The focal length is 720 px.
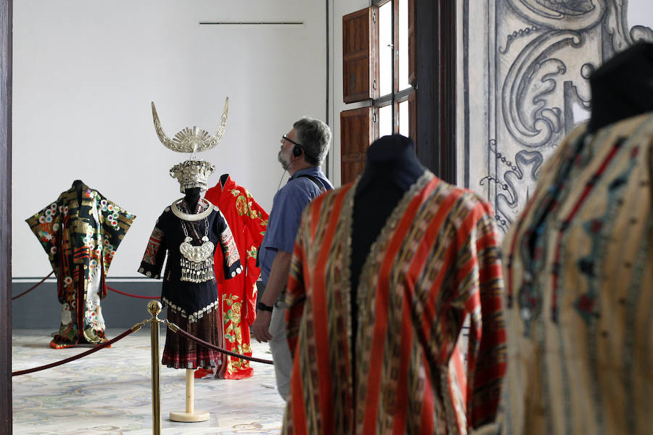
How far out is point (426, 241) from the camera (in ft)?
5.21

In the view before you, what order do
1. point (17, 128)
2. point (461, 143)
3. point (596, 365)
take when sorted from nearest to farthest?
point (596, 365), point (461, 143), point (17, 128)

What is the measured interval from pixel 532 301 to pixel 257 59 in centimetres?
824

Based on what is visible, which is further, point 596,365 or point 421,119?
point 421,119

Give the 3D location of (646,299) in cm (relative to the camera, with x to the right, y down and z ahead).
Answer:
(40, 10, 91)

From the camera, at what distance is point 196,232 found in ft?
15.1

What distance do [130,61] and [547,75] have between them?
6.97 metres

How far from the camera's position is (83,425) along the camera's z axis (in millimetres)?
4391

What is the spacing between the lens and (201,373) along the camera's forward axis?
19.7 ft

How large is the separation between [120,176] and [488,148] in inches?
263

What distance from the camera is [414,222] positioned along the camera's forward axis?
5.33 feet

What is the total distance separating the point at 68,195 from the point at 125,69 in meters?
2.38

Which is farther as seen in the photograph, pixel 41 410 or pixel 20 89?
pixel 20 89

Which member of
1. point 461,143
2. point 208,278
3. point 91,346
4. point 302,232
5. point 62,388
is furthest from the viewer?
point 91,346

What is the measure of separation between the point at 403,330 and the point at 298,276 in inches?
15.2

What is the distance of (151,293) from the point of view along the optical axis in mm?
8727

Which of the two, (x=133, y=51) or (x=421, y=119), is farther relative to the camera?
(x=133, y=51)

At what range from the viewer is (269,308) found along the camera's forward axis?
2.79 meters

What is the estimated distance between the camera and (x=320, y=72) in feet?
29.3

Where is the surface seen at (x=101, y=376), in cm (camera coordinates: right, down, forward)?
(-184, 130, 589)

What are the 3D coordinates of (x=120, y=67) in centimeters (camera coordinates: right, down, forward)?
(-254, -185, 889)

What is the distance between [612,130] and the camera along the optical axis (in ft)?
3.33

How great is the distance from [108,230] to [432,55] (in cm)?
501
